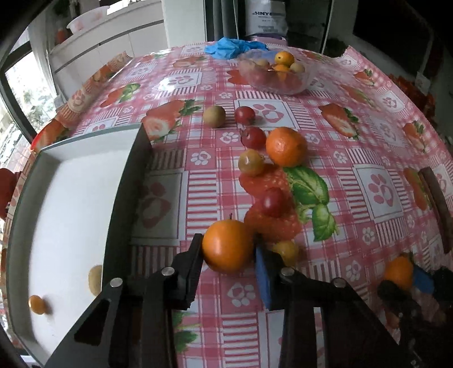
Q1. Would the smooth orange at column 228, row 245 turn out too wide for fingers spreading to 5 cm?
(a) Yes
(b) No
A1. (b) No

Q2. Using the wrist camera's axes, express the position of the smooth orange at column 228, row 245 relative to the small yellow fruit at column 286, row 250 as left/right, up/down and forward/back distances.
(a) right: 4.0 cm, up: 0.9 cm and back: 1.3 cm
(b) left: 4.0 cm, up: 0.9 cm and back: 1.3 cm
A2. (b) left: 4.0 cm, up: 0.9 cm and back: 1.3 cm

